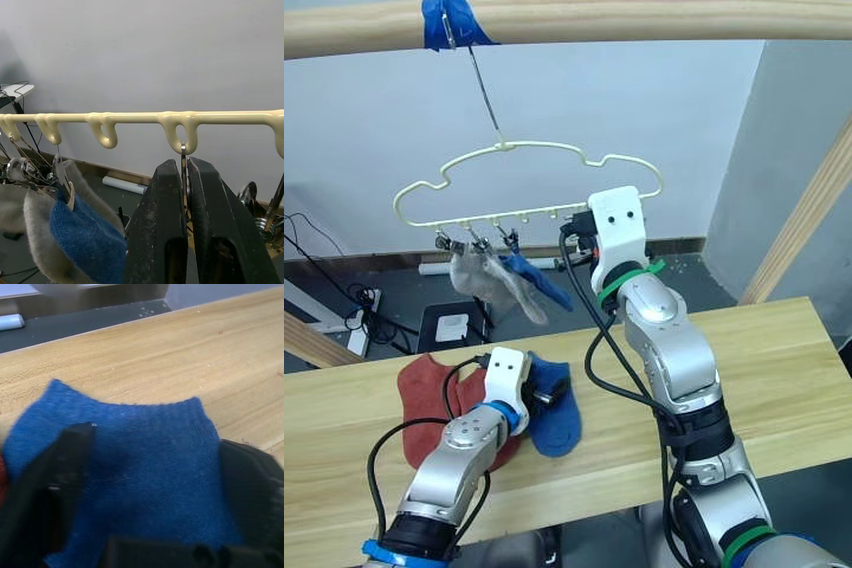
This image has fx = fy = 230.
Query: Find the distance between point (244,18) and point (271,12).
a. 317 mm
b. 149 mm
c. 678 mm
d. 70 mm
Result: d
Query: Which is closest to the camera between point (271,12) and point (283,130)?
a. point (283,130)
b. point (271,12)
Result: a
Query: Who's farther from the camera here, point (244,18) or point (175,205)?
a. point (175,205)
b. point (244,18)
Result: b
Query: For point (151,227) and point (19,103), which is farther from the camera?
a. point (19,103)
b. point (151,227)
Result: a
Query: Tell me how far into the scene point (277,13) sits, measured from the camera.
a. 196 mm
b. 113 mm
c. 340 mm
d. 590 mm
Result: d
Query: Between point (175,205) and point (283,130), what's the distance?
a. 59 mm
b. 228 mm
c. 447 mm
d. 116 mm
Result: a
